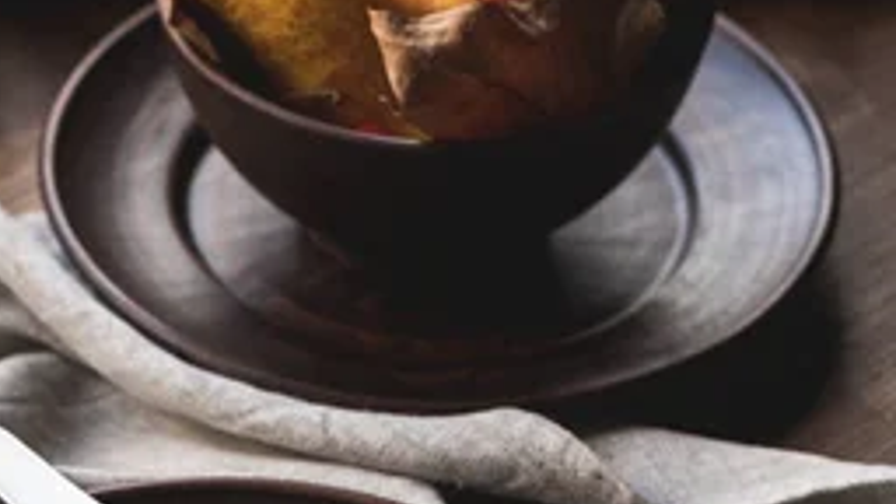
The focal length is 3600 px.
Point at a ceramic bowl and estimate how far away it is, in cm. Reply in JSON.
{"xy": [435, 176], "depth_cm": 99.0}
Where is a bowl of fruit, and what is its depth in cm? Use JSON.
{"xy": [463, 5], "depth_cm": 99.7}
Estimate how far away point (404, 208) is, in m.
1.004
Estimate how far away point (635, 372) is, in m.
1.018
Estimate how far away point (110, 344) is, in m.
1.040
